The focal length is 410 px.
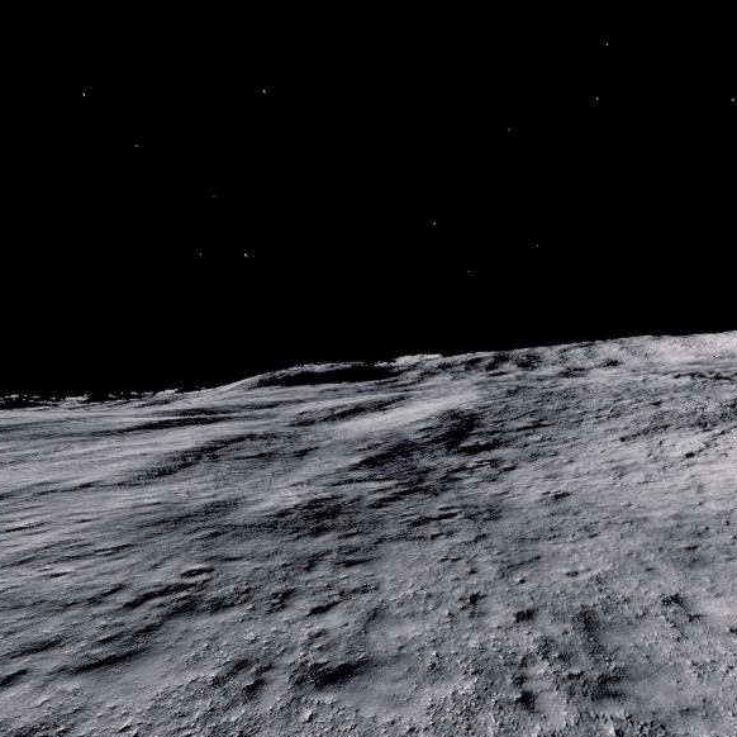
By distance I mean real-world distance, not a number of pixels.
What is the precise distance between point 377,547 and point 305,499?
5.79 metres

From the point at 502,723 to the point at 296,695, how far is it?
297cm

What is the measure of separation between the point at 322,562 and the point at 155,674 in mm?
4685

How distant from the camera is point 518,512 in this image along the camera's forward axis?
48.0ft

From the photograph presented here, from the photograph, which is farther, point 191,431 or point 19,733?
point 191,431

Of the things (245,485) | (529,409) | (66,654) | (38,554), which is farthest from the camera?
(529,409)

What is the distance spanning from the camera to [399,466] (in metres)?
22.4

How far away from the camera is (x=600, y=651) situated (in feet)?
23.7

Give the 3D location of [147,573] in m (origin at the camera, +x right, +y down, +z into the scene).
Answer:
(-5.66, 5.27, 10.25)

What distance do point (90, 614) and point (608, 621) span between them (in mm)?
10482

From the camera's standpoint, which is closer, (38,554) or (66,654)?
(66,654)

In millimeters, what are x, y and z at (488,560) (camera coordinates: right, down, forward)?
(3107, 5067, 10799)

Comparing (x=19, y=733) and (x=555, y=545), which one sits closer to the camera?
(x=19, y=733)

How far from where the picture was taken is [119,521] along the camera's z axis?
47.3 feet

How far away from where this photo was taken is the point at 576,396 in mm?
39040

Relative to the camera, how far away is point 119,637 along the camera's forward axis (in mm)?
7636

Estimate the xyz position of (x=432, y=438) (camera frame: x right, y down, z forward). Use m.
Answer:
(4.36, 4.98, 28.25)

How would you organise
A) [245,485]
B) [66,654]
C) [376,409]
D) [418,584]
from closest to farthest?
[66,654], [418,584], [245,485], [376,409]

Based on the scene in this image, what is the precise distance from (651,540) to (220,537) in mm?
12539

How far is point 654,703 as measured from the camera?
6.08 m

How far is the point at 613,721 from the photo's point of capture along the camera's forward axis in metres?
5.77

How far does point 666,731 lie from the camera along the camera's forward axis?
561 centimetres

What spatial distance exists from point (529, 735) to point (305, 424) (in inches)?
1569
